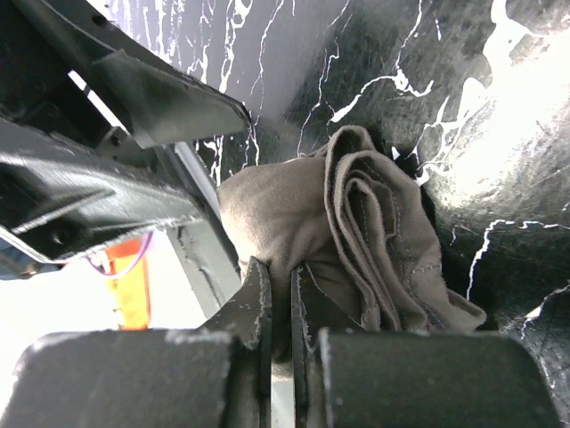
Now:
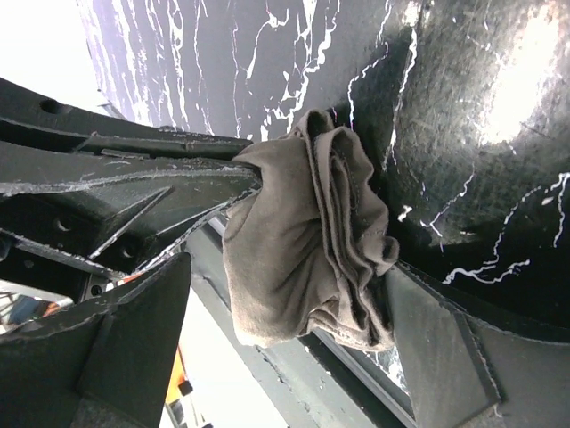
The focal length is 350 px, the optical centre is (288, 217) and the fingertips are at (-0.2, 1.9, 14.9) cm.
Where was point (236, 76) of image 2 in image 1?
[315, 107]
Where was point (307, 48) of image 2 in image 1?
[444, 144]
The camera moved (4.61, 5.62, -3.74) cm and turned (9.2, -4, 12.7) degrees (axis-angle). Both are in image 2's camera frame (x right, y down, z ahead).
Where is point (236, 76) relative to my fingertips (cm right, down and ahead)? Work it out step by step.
Same point in image 1: (315, 107)
Lens distortion: small
Corrected for the turn = (315, 107) rotated by (-9.2, 4, -12.7) degrees = (320, 160)
Shift in x = 320 − 236 = 84 px
Pixels from centre = 320 − 288 = 32 px
Depth = (focal length × move right − pixels from centre × move ahead) / shift = (350 × 4.61 − 32 × (-3.74)) / 84 = (1613.5 − (-119.68)) / 84 = 1733.18 / 84 = 20.6 cm
Right of the camera = (x − centre x) × depth / focal length = (236 − 288) × 20.6 / 350 = -3.1 cm
Down from the camera = (y − centre y) × depth / focal length = (76 − 217) × 20.6 / 350 = -8.3 cm
Offset = (right, down, depth) − fingertips = (-3.1, -8.3, 20.6) − (-0.2, 1.9, 14.9) = (-2.9, -10.2, 5.7) cm
Would the fingertips close on that exact spot? no
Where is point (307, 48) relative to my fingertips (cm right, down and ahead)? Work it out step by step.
Same point in image 1: (444, 144)
Lens distortion: small
Corrected for the turn = (444, 144) rotated by (-9.2, 4, -12.7) degrees = (455, 164)
Shift in x = 455 − 307 = 148 px
Pixels from centre = 455 − 288 = 167 px
Depth = (focal length × move right − pixels from centre × move ahead) / shift = (350 × 4.61 − 167 × (-3.74)) / 148 = (1613.5 − (-624.58)) / 148 = 2238.08 / 148 = 15.1 cm
Right of the camera = (x − centre x) × depth / focal length = (307 − 288) × 15.1 / 350 = 0.8 cm
Down from the camera = (y − centre y) × depth / focal length = (48 − 217) × 15.1 / 350 = -7.3 cm
Offset = (right, down, depth) − fingertips = (0.8, -7.3, 15.1) − (-0.2, 1.9, 14.9) = (1.0, -9.2, 0.2) cm
Would the fingertips close on that exact spot? no
